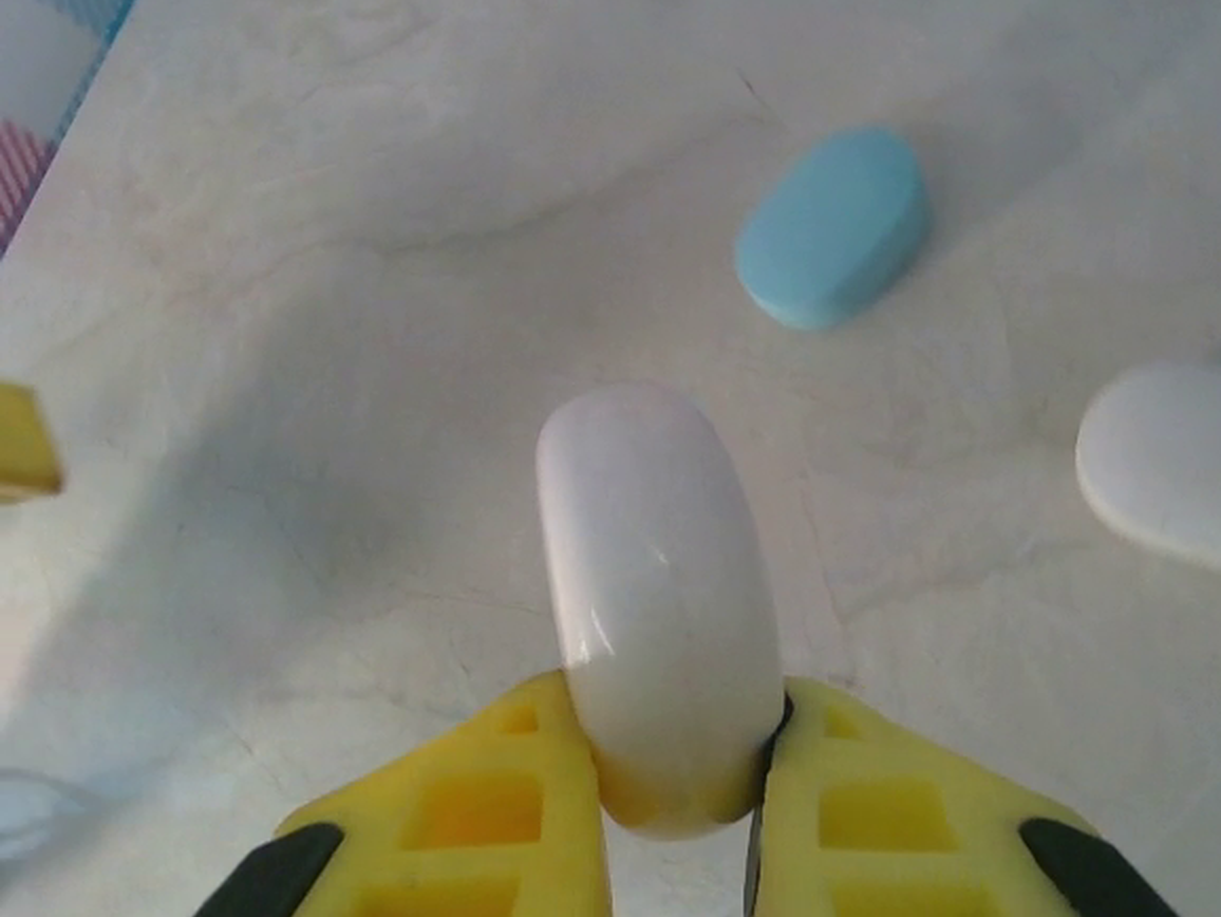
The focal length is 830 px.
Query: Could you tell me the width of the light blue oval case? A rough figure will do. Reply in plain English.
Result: The true width of the light blue oval case is 0.06 meters.
